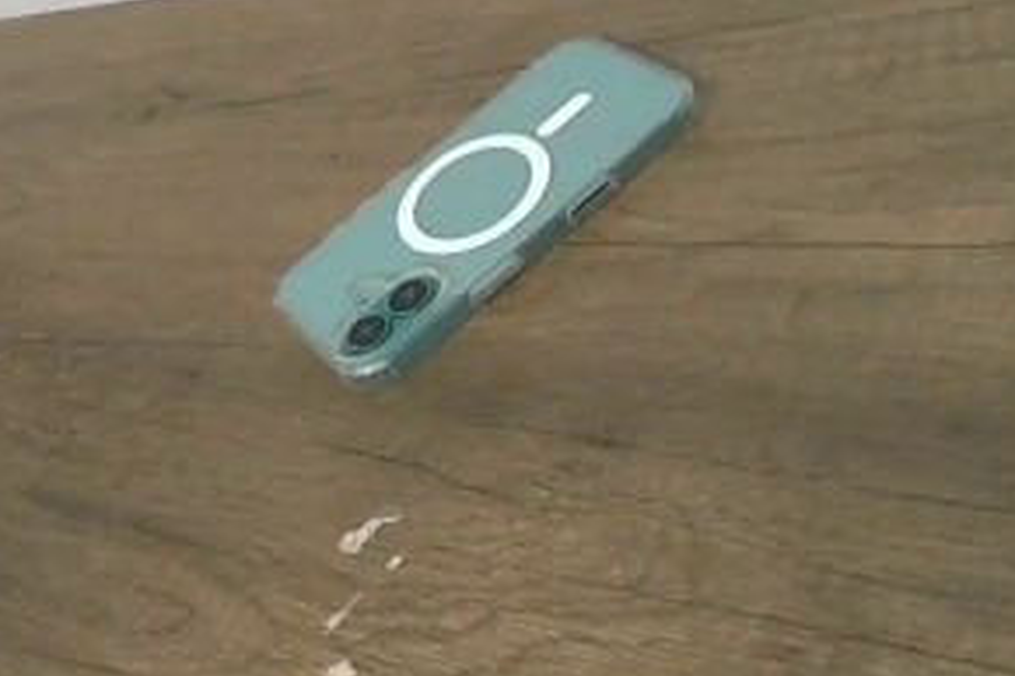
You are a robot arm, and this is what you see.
What is the longest dimension of the phone case at <393, 281>? Roughly is fine.
15 cm.
Tell me the distance from the viewpoint to the phone case at <393, 281>. Roughly is fine.
46 cm.
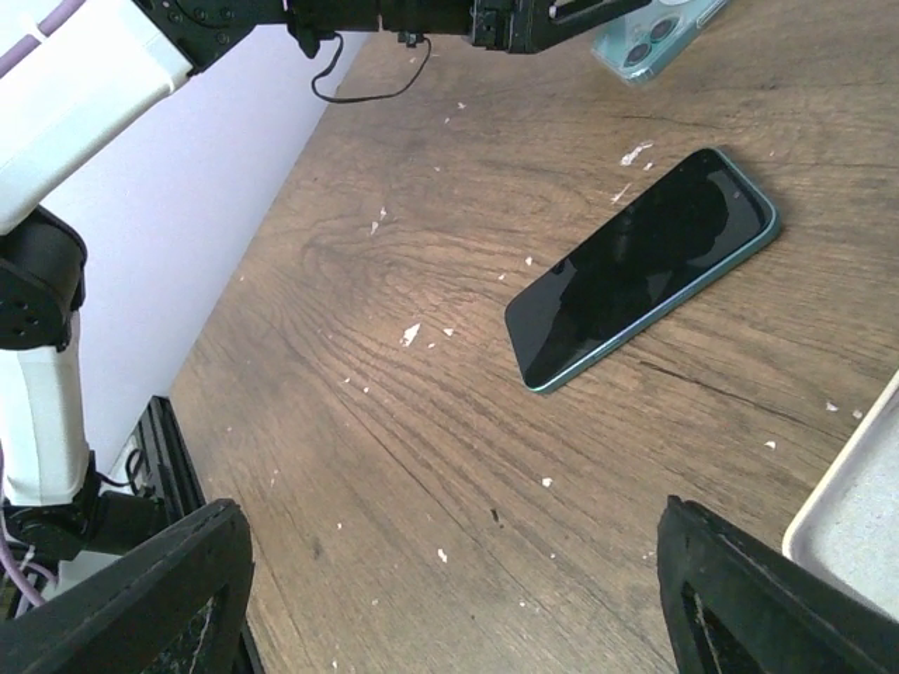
What is the longest dimension of the dark phone at <704, 218>? Roughly is fine.
14 cm.
Tell me the distance from the viewpoint to the phone case at <638, 42>. Roughly is fine.
35 cm.
